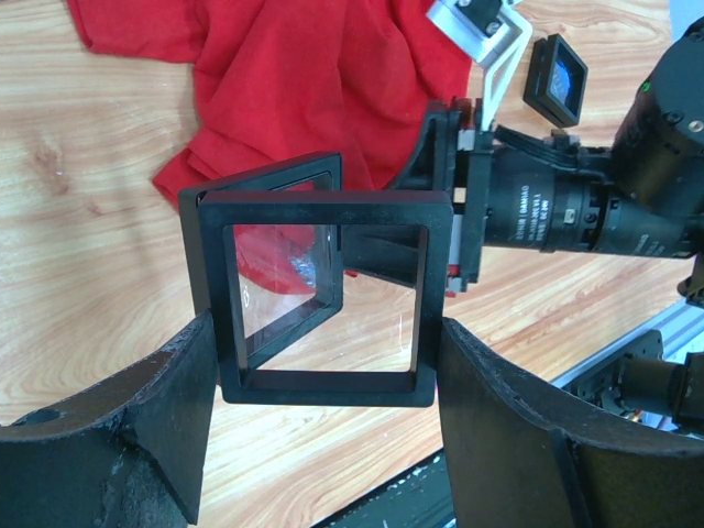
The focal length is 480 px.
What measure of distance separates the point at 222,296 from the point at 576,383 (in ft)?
1.682

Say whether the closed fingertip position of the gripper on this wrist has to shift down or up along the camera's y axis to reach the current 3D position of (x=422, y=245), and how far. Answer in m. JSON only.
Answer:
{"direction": "up", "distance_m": 0.024}

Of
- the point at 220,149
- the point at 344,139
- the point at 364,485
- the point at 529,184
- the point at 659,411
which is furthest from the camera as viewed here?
the point at 659,411

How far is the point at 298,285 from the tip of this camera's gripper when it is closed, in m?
0.033

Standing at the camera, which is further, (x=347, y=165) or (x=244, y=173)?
(x=347, y=165)

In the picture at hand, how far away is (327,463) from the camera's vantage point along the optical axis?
36.1 cm

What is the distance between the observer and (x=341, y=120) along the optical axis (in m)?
0.327

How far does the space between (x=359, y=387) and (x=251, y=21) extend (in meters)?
0.248

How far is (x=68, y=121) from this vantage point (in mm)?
263

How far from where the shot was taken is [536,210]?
0.784ft

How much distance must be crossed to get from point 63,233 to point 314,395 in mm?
199

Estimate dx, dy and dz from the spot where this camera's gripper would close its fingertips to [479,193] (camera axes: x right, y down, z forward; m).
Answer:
(0.068, -0.053, 0.084)

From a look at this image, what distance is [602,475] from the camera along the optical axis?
0.185 ft

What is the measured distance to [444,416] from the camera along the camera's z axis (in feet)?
0.427

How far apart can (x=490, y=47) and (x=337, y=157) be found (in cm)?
10.5

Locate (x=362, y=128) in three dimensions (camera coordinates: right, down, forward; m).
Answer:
(0.007, -0.103, 0.361)

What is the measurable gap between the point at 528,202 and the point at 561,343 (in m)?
0.345

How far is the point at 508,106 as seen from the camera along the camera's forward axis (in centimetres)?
47.7

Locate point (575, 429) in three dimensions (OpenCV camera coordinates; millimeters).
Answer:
(32, 24, 69)

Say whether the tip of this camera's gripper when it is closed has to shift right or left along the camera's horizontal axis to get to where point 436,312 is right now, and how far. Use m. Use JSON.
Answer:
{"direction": "right", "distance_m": 0.030}

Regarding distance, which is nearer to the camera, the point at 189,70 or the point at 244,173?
the point at 244,173

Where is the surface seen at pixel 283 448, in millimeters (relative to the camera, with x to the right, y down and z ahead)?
(-50, 133, 340)

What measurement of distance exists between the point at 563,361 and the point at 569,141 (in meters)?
0.355

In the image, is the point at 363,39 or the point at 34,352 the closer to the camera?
the point at 34,352

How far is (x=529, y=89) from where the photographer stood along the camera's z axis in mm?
486

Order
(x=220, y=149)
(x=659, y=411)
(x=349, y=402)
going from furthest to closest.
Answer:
(x=659, y=411), (x=220, y=149), (x=349, y=402)

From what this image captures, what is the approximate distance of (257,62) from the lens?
0.924 ft
